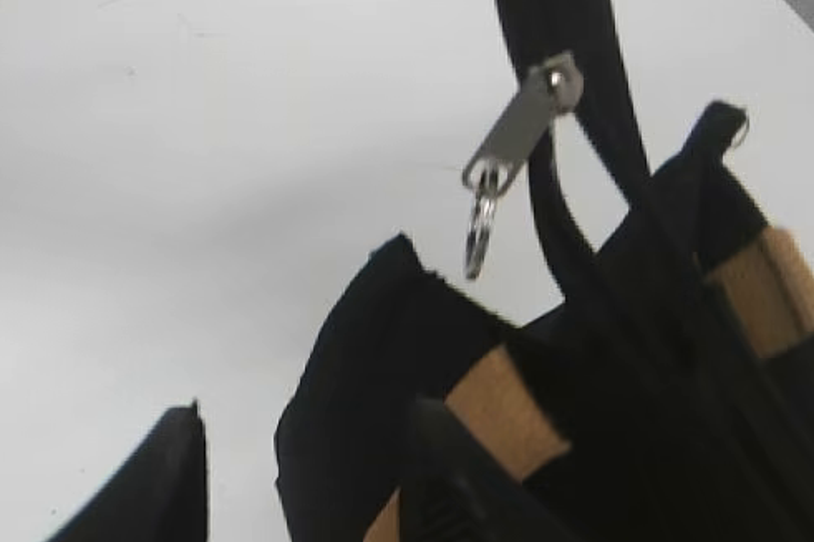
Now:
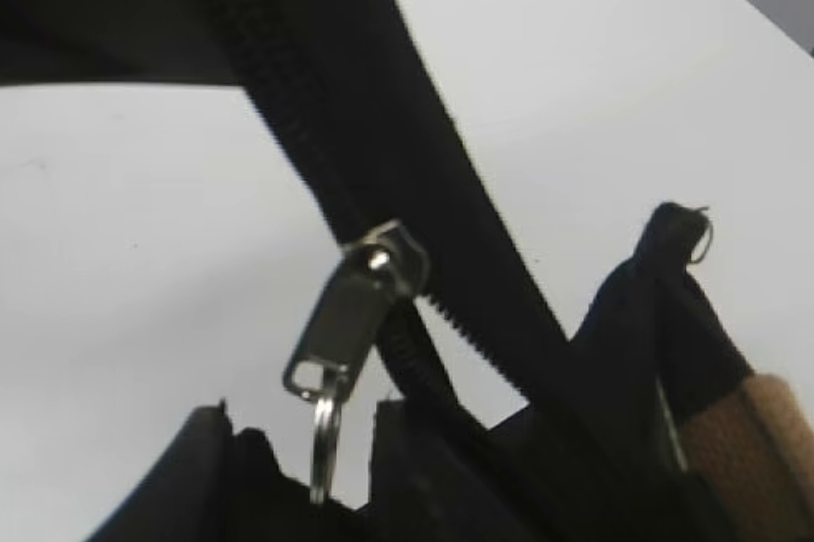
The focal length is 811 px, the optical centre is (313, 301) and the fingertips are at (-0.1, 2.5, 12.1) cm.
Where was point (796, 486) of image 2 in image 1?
[793, 305]
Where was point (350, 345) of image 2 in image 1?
[520, 147]
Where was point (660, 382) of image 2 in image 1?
[695, 250]
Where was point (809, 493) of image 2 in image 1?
[802, 309]
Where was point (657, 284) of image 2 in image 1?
[704, 158]
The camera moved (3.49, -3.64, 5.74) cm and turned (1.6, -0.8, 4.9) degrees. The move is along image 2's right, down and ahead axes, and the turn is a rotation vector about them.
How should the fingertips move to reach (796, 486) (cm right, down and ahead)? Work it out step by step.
Same point in image 1: (793, 305)
Lens distortion: small
With the camera's turn undone = (793, 305) rotated by (-1.6, 0.8, -4.9) degrees = (808, 286)
Parallax in y = 286 - 486 = -200 px
Pixels from centre = 286 - 301 = -15 px
Depth = (focal length * move down - pixels from centre * move ahead) / parallax = (811 * (-3.64) - (-15) * 5.74) / (-200) = (-2952.04 - (-86.1)) / (-200) = -2865.94 / (-200) = 14.3 cm
Right of the camera = (x - centre x) * depth / focal length = (796 - 313) * 14.3 / 811 = 8.5 cm
Down from the camera = (y - centre y) * depth / focal length = (486 - 301) * 14.3 / 811 = 3.3 cm
From the fingertips = (right, down, depth) - fingertips = (8.5, 3.3, 14.3) - (-0.1, 2.5, 12.1) = (8.6, 0.8, 2.2) cm
Between the fingers? no
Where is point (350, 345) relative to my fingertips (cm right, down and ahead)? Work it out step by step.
Same point in image 1: (520, 147)
Lens distortion: small
With the camera's turn undone = (520, 147) rotated by (-1.6, 0.8, -4.9) degrees = (518, 152)
Parallax in y = 152 - 345 = -193 px
Pixels from centre = 152 - 301 = -149 px
Depth = (focal length * move down - pixels from centre * move ahead) / parallax = (811 * (-3.64) - (-149) * 5.74) / (-193) = (-2952.04 - (-855.26)) / (-193) = -2096.78 / (-193) = 10.9 cm
Right of the camera = (x - centre x) * depth / focal length = (350 - 313) * 10.9 / 811 = 0.5 cm
Down from the camera = (y - centre y) * depth / focal length = (345 - 301) * 10.9 / 811 = 0.6 cm
From the fingertips = (right, down, depth) - fingertips = (0.5, 0.6, 10.9) - (-0.1, 2.5, 12.1) = (0.6, -1.9, -1.2) cm
Between the fingers? no
